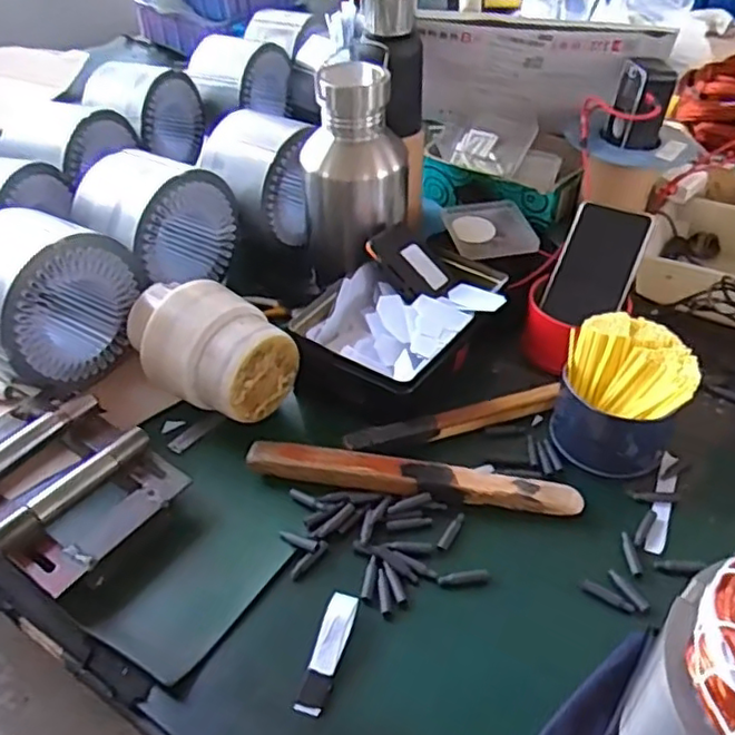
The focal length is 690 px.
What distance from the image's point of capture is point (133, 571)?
1.744 feet

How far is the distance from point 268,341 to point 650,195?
55.0 centimetres

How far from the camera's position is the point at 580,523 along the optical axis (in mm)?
565

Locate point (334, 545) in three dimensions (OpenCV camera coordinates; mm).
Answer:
(-26, 142, 548)

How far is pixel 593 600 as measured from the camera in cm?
51.2

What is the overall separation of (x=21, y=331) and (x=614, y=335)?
0.523m

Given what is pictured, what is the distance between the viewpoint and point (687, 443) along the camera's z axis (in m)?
0.639

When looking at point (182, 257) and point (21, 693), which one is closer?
point (182, 257)

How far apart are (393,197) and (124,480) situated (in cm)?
42.7

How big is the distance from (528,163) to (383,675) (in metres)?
0.680

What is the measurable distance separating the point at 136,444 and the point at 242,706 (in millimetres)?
229

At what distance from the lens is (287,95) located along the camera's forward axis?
116.4 centimetres

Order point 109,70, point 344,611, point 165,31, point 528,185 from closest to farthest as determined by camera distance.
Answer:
point 344,611 < point 528,185 < point 109,70 < point 165,31

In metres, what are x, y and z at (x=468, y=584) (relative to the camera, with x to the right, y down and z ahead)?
(0.077, 0.165, 0.524)

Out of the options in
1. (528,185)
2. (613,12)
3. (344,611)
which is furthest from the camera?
(613,12)

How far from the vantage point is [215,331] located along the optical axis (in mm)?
607

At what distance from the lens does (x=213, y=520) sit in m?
0.573

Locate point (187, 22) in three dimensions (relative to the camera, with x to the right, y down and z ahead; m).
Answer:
(-0.405, -0.777, 1.547)

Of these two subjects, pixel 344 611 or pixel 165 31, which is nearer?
pixel 344 611

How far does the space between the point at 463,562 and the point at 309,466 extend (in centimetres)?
14.8

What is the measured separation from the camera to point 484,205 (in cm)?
89.4

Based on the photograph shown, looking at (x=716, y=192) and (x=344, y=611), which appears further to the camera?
(x=716, y=192)

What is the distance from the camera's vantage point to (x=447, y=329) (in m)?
0.684
